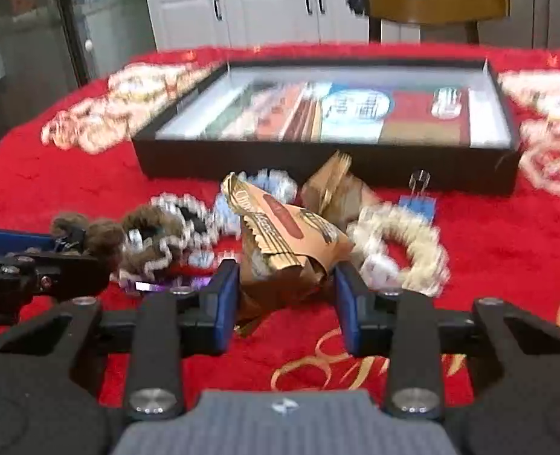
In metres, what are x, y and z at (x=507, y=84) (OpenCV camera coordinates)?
(0.269, -0.161, 0.462)

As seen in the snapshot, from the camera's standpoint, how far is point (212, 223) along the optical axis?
0.31 m

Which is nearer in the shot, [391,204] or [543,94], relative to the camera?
[391,204]

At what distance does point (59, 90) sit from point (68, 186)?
172.5cm

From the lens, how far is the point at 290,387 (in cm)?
21.2

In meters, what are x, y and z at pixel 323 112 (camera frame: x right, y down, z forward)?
(0.045, -0.117, 0.449)

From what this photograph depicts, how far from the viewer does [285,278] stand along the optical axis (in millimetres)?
131

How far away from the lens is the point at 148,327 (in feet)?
0.27

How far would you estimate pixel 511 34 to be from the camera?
1257mm

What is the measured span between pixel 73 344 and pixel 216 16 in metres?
2.14

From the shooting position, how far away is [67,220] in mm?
222

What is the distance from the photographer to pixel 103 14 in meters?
1.88

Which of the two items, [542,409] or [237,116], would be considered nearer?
[542,409]

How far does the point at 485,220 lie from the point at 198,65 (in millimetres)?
538

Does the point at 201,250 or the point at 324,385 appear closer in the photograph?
the point at 324,385

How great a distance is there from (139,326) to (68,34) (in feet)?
6.90

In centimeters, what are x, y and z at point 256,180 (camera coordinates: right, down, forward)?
(-1.8, -3.7, 35.1)

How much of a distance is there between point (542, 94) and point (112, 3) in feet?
6.85

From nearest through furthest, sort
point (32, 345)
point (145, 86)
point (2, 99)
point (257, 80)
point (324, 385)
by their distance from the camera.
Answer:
point (32, 345), point (324, 385), point (257, 80), point (145, 86), point (2, 99)

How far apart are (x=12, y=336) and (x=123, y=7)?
234.9cm

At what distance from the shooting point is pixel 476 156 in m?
0.29

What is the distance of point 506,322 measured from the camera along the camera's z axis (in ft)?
0.27

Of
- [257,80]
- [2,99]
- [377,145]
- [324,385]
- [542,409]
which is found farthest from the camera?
[2,99]
